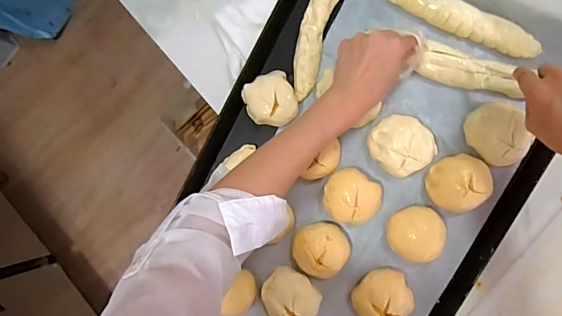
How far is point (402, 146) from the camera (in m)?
0.471
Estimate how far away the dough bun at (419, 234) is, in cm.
49.3
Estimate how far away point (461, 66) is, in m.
0.465
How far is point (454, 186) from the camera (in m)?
0.458
